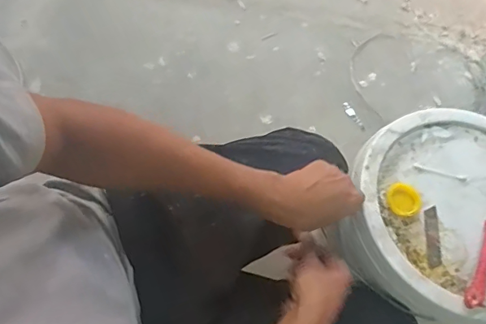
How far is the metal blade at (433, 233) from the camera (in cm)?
57.1
